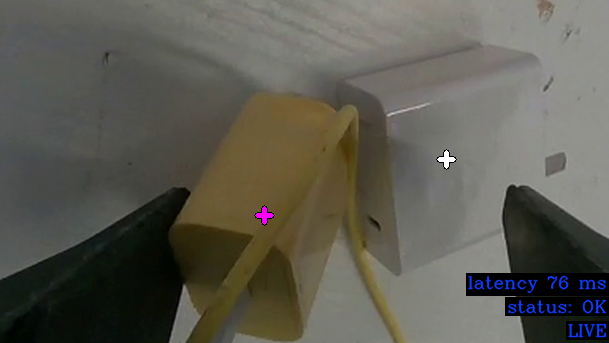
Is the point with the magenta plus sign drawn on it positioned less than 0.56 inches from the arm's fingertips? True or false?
False.

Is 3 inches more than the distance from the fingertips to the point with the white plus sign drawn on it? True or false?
True.

